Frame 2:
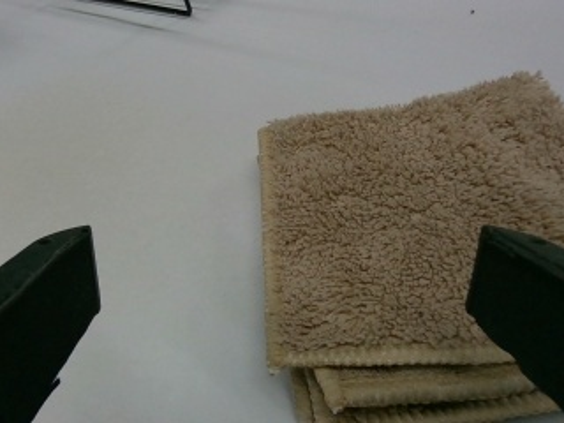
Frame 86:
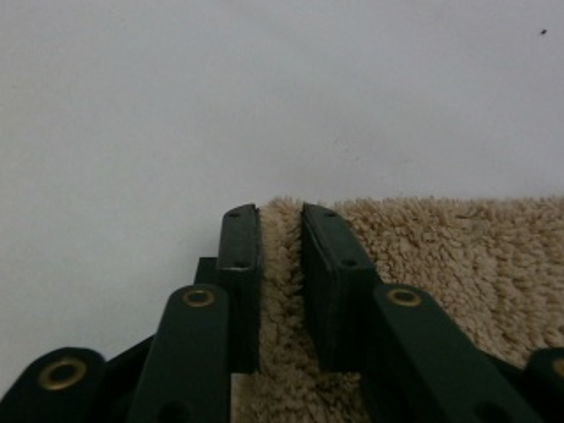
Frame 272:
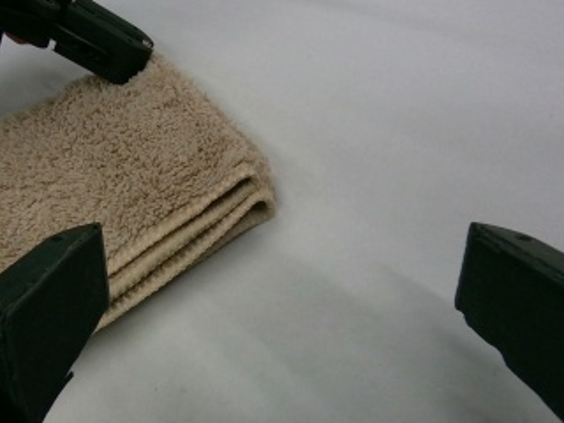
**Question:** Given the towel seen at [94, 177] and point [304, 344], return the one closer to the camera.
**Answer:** Point [304, 344].

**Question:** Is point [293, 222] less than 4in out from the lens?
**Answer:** No.

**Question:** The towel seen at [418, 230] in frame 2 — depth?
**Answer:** 5.5in.

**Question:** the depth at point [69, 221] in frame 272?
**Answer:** 5.3in.

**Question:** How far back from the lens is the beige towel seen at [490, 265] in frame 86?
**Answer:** 4.1in.

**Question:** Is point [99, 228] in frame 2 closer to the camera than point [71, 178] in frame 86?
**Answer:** No.

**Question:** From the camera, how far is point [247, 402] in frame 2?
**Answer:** 4.9in.

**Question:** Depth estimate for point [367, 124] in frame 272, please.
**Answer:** 6.4in.

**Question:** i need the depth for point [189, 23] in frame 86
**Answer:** 6.2in.

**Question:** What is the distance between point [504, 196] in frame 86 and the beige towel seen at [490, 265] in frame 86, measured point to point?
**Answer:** 1.9in.

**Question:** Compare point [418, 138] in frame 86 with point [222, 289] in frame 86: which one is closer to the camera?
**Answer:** Point [222, 289] in frame 86.

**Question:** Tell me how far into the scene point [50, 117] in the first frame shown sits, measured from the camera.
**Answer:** 10.2in.

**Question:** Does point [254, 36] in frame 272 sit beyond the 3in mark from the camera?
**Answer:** Yes.

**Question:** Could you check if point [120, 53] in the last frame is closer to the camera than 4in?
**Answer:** No.

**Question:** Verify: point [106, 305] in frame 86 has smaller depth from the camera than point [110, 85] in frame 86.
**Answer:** Yes.

